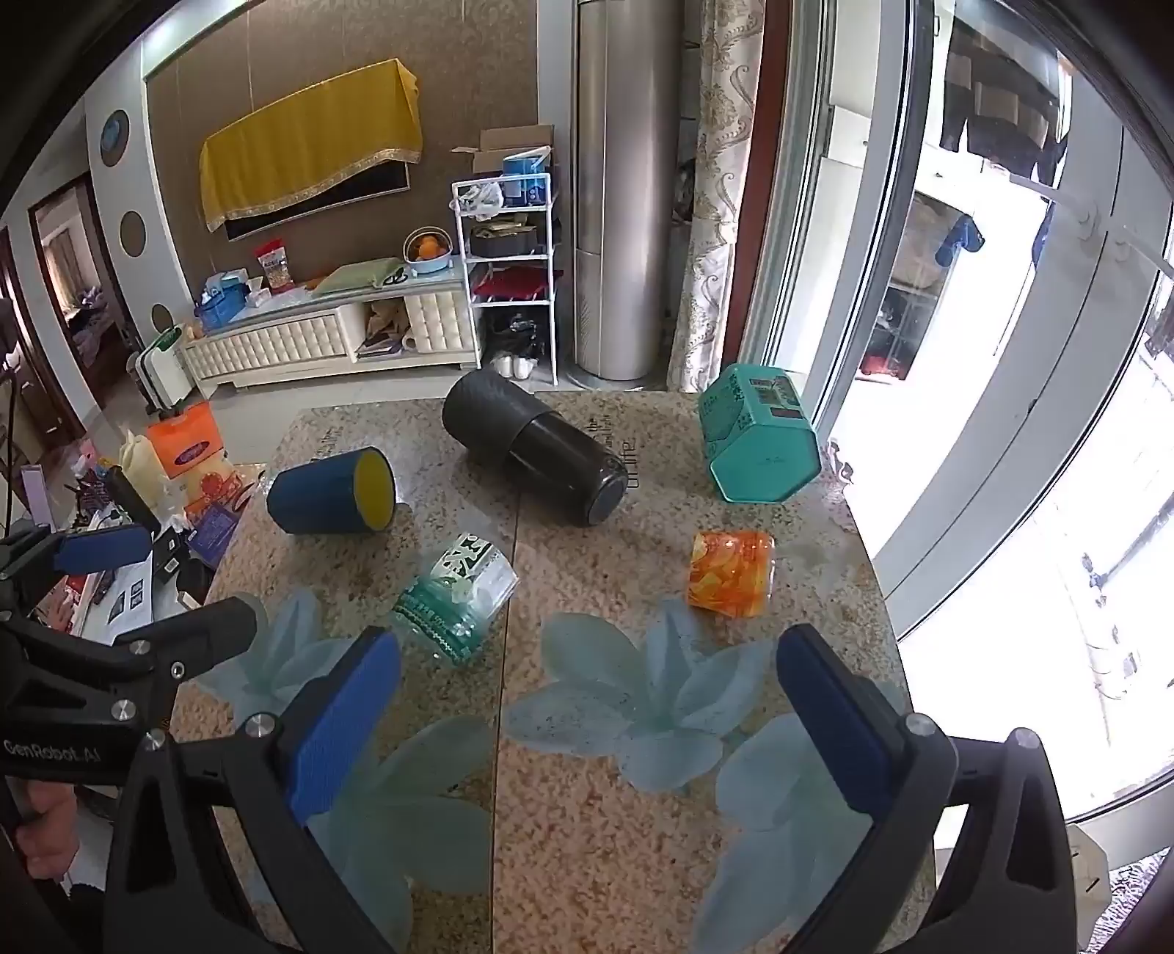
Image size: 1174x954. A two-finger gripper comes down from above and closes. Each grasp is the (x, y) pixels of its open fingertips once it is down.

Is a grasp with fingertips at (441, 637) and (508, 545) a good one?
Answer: No

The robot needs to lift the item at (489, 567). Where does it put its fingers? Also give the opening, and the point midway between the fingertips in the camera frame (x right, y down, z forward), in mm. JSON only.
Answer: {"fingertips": [[387, 608], [479, 673]], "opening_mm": 88, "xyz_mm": [-111, 98, 287]}

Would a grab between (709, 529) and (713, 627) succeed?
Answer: Yes

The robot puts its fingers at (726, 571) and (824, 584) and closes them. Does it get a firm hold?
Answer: No

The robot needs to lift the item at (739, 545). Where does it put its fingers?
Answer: [[674, 567], [776, 586]]

